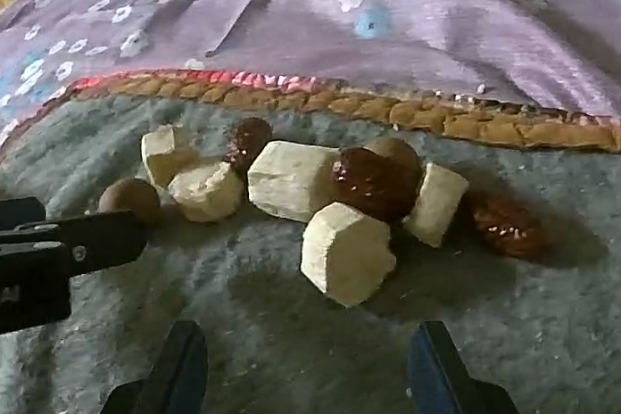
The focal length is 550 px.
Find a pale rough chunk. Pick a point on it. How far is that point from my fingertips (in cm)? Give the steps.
Where the fingertips would meet: at (305, 349), depth ~ 12.9 cm
Pale rough chunk: at (346, 258), depth ~ 16.1 cm
Forward = object depth - fingertip depth = 16.1 - 12.9 = 3.2 cm
Right of the fingertips ~ 1.2 cm
Down from the fingertips ~ -1.9 cm
Straight-line distance = sqrt(forward**2 + right**2 + down**2) = sqrt(3.2**2 + 1.2**2 + (-1.9)**2) = 3.9 cm
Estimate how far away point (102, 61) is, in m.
0.357
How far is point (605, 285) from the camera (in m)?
0.149
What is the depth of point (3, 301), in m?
0.113
